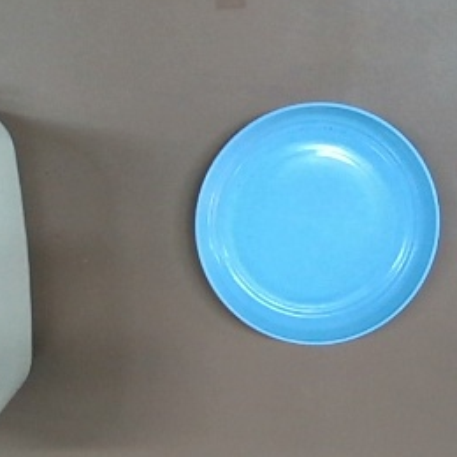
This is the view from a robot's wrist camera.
Input: To hold on to the blue plate near (317, 215) for as long as possible while panning, which way should the camera go, right or left?
Output: right
Input: Should a centred tool travel away from or towards the left side of the frame to grab the blue plate near (317, 215)?
Output: away from
